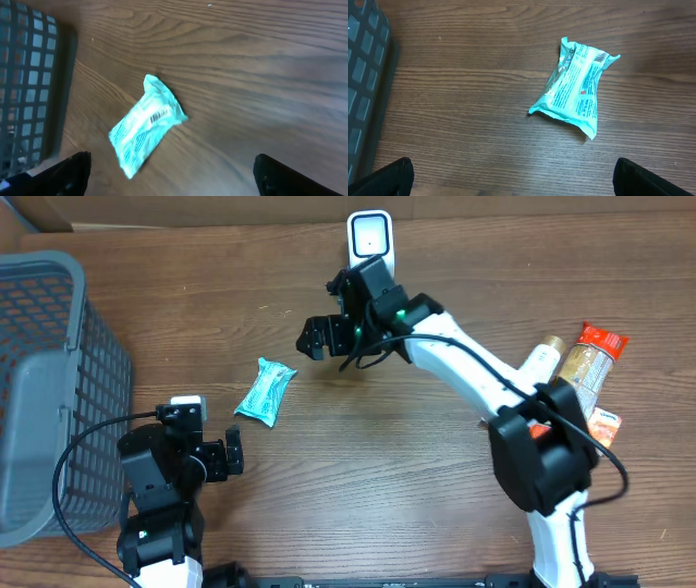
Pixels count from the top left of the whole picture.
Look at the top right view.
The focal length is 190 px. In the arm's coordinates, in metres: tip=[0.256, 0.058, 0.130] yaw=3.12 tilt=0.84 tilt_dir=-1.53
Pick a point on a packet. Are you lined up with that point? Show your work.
Packet: at (576, 86)
Going straight down, the gripper lands at: (516, 173)
Gap right in the picture ~ 0.072 m
Gap up in the picture ~ 0.098 m
Picture right, in the arm's axes = (cos(yaw), sin(yaw)) = (cos(3.12), sin(3.12)) = (-1.000, 0.022)
Picture up, in the arm's axes = (-sin(yaw), cos(yaw)) = (-0.022, -1.000)
Move = gap right * picture right + gap up * picture up = 0.072 * (-1.000, 0.022) + 0.098 * (-0.022, -1.000) = (-0.074, -0.096) m
Target = tip + move = (0.256, 0.058) + (-0.074, -0.096) = (0.182, -0.038) m
Distance to move = sqrt((-0.074)**2 + (-0.096)**2) = 0.121 m
Lined up (within 0.02 m)? 0.121 >= 0.02, so no
